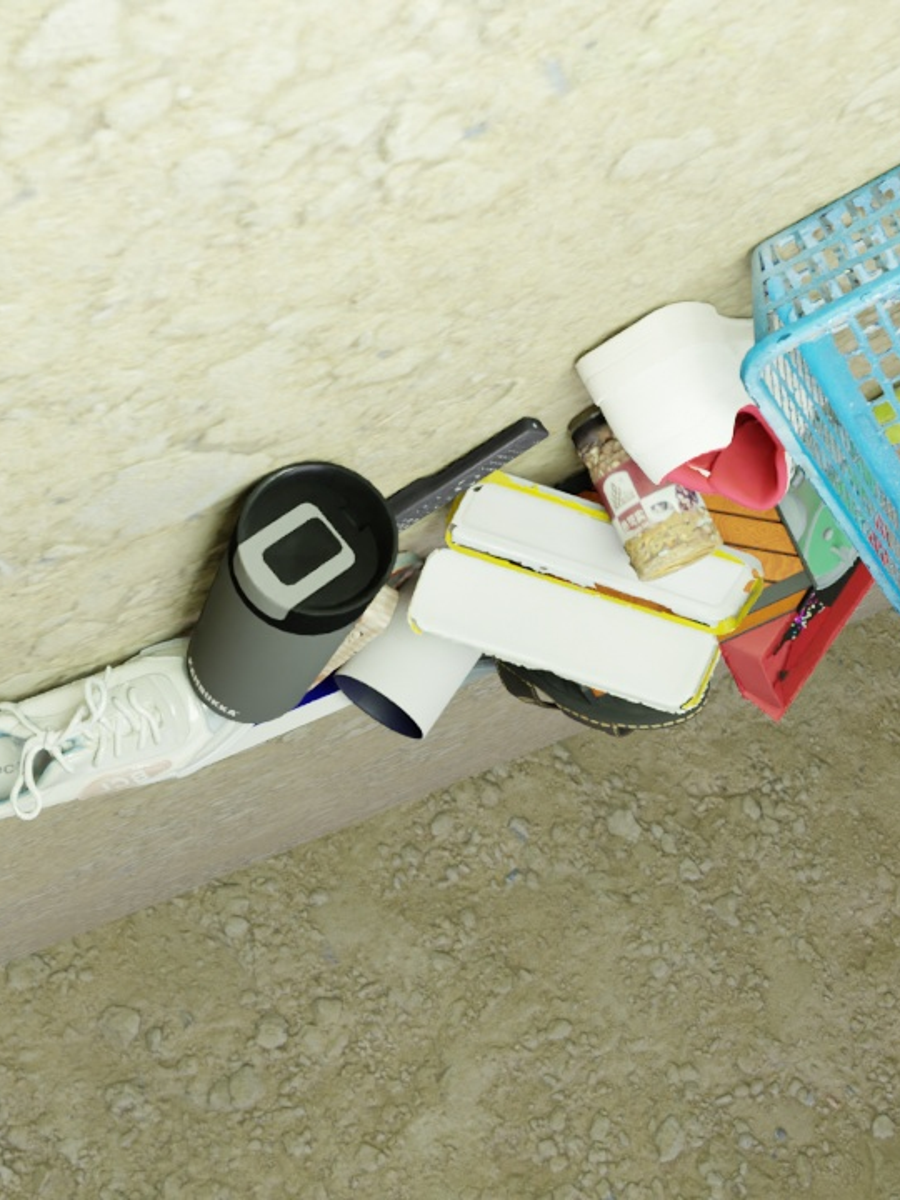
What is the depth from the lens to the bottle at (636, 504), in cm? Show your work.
Edge pixels: (595, 406), (676, 571)
Real size across the view ≈ 11.1 cm
Apparent size = √((676 - 595)² + (571 - 406)²) = 184 px
Focal length ≈ 1530 px
Distance = focal length × real size / apparent size = 1530 × 11.1 / 184 = 92.3 cm
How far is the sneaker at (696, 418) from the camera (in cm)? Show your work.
Edge pixels: (694, 301), (750, 508)
Real size across the view ≈ 12.3 cm
Apparent size = √((750 - 694)² + (508 - 301)²) = 214 px
Distance = focal length × real size / apparent size = 1530 × 12.3 / 214 = 87.9 cm
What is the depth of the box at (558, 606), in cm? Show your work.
Edge pixels: (428, 554), (718, 656)
Real size across the view ≈ 19.7 cm
Apparent size = √((718 - 428)² + (656 - 554)²) = 307 px
Distance = focal length × real size / apparent size = 1530 × 19.7 / 307 = 98.2 cm
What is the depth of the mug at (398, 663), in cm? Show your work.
Edge pixels: (421, 567), (335, 678)
Real size across the view ≈ 10.3 cm
Apparent size = √((421 - 335)² + (678 - 567)²) = 140 px
Distance = focal length × real size / apparent size = 1530 × 10.3 / 140 = 112.6 cm
